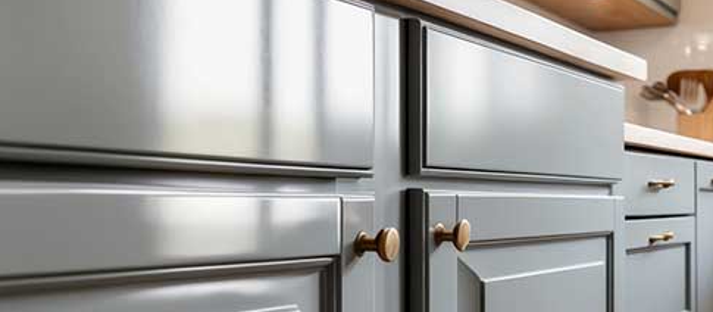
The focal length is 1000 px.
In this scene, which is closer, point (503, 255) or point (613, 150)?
point (503, 255)

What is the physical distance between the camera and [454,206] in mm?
1139

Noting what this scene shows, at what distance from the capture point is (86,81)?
27.0 inches

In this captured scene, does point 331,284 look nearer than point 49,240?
No

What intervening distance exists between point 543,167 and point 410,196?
37 cm

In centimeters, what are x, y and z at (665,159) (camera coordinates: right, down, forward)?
(63, 1, 201)

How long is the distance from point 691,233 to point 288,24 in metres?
1.55

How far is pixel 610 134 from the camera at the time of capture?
1.63m

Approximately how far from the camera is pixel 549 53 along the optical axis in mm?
1438

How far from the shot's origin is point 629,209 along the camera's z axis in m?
1.78

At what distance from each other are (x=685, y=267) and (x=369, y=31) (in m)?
1.41

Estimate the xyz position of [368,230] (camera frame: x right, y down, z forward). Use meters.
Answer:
(0.01, 0.07, 0.99)

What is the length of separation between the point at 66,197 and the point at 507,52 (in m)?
0.75

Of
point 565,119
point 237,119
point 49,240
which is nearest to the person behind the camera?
point 49,240

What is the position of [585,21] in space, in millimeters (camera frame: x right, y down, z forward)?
(775, -455, 3363)

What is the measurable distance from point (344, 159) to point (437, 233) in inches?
7.9

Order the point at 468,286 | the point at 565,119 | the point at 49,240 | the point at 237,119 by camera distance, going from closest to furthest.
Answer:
the point at 49,240 → the point at 237,119 → the point at 468,286 → the point at 565,119

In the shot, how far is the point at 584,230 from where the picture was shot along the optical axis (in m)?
1.51

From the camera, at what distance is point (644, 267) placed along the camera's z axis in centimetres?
188

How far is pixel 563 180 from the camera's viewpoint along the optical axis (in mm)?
1457

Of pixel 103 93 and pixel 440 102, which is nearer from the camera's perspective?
pixel 103 93

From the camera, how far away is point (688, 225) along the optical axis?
215cm

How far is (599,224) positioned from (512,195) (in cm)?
34
